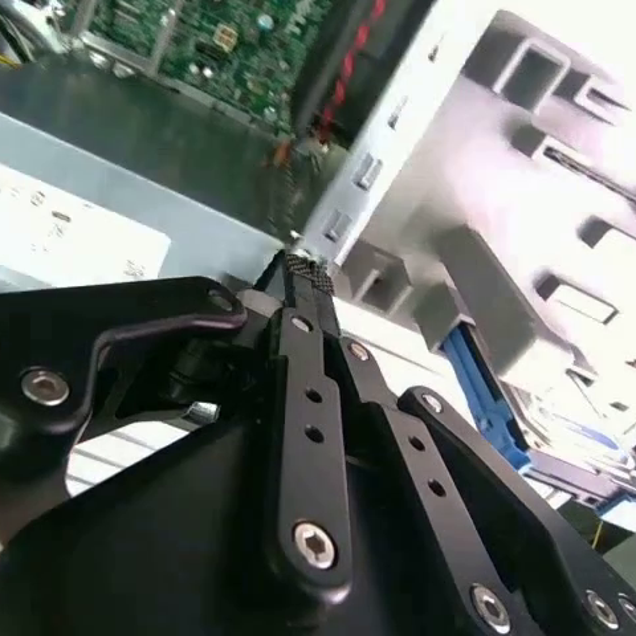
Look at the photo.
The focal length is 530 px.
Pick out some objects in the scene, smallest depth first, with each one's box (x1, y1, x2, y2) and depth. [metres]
- red cable: [319, 0, 386, 142]; 0.177 m
- blue plastic bracket: [441, 326, 531, 474]; 0.293 m
- green circuit board: [87, 0, 334, 132]; 0.300 m

